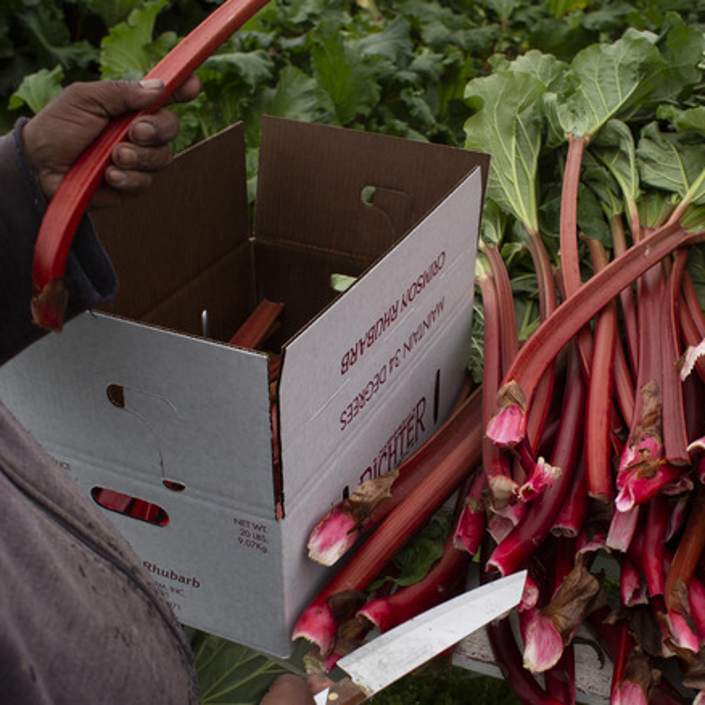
Point (100, 166) and the rhubarb leaf located at (511, 134): distance in inches? ~20.8 inches
Point (100, 166) or point (343, 229), which one's closer? Pretty sure it's point (100, 166).
Estimate the distance from the camera to point (622, 200). In inches, please. It's roughly 44.0 inches from the lens.
I want to know how far the rhubarb leaf located at (511, 134) is from the camera. In inches, please. The rhubarb leaf located at (511, 134) sits about 45.6 inches away.
Let me know the depth of point (73, 197). In inches, please. Close to 28.4 inches.
Length of the straight line joining point (343, 229) and point (73, 197) in inches? Around 14.9 inches, point to point.
